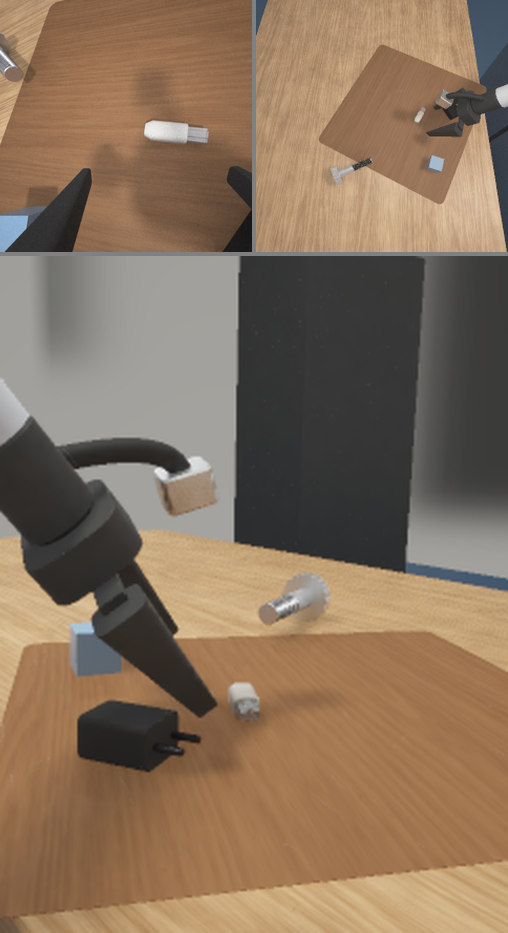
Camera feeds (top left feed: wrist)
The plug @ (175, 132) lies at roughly 11.3 centimeters from the camera.
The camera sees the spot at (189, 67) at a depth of 14.4 centimeters.
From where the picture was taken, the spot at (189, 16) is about 16.4 centimeters away.
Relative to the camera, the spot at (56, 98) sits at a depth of 17.3 centimeters.
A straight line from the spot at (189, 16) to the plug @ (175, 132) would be 14.6 centimeters long.
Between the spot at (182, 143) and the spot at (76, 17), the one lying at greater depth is the spot at (76, 17).
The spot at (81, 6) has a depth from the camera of 21.9 centimeters.
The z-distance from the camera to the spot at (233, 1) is 15.6 centimeters.
